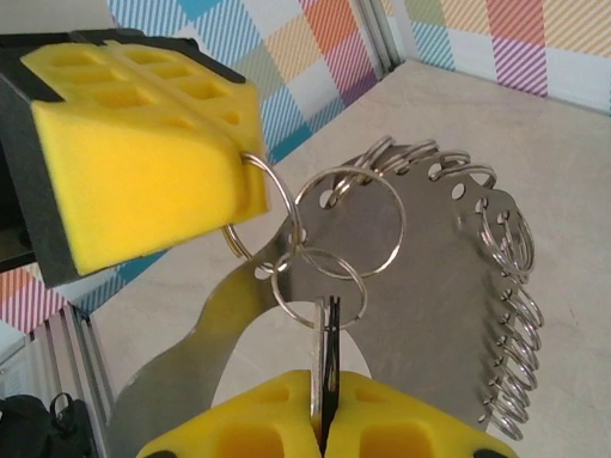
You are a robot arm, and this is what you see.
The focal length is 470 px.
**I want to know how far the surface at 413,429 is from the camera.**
0.071 m

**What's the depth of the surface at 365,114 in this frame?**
0.795 m

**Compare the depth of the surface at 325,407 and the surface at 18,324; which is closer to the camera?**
the surface at 325,407

